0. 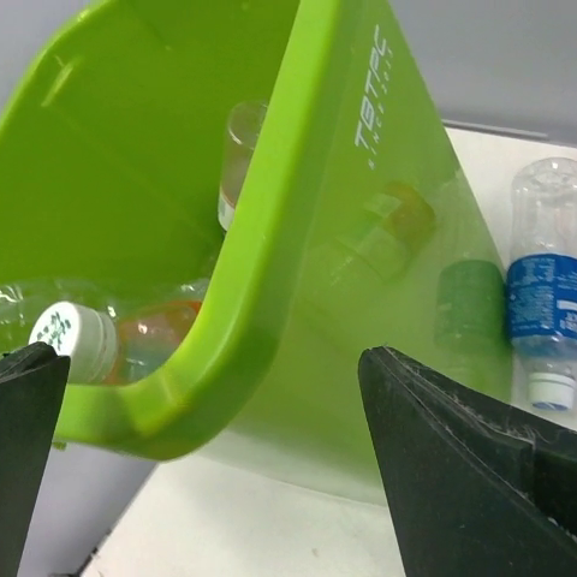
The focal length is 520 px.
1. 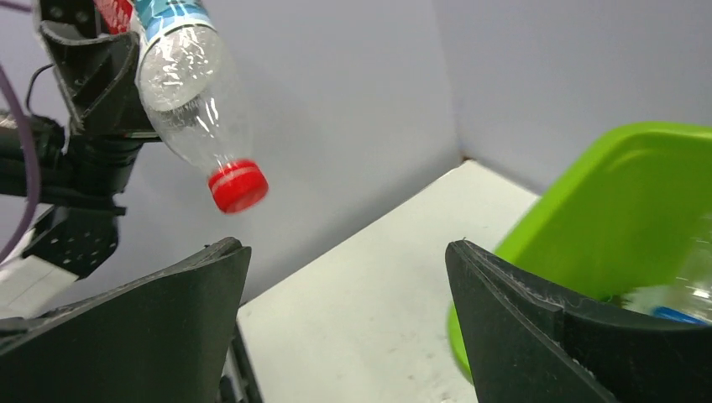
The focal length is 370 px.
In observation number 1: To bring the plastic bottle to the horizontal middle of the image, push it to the right.
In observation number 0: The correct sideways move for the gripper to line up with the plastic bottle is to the right.
